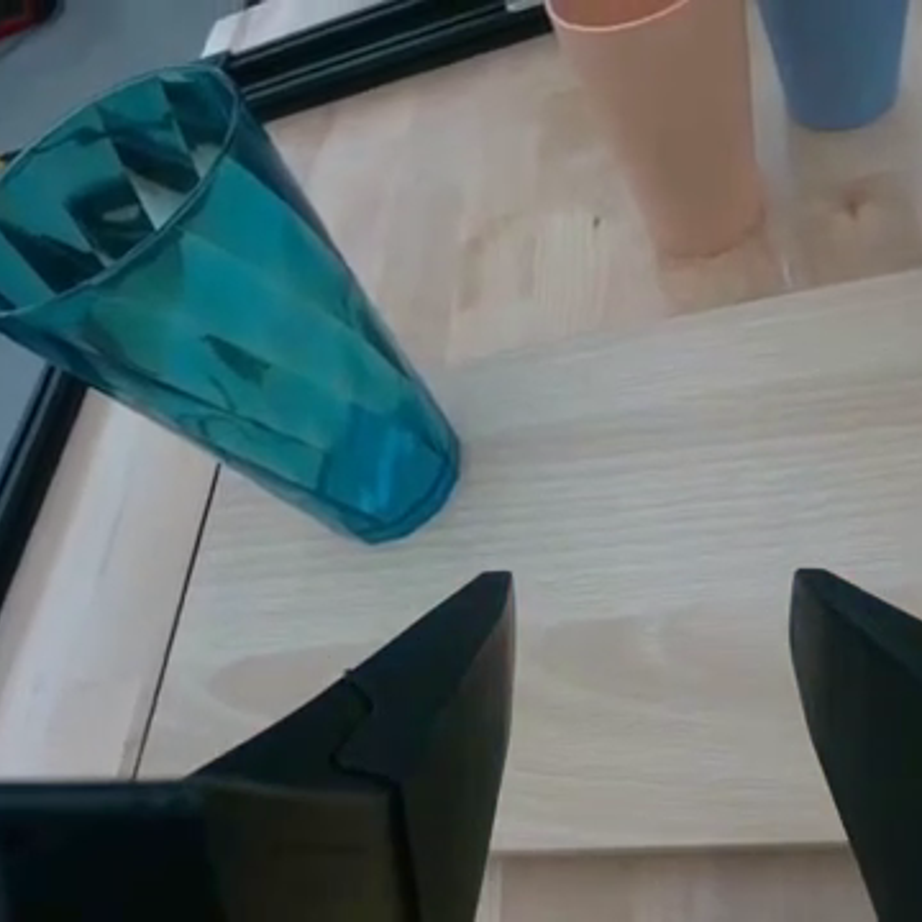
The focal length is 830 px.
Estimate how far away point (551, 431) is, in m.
0.324
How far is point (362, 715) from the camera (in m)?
0.067
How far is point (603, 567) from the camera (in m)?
0.287
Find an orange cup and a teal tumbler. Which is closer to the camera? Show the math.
Orange cup: at (656, 52), depth ≈ 30.8 cm
Teal tumbler: at (144, 257), depth ≈ 19.0 cm
Comparison: 19.0 < 30.8
Answer: teal tumbler
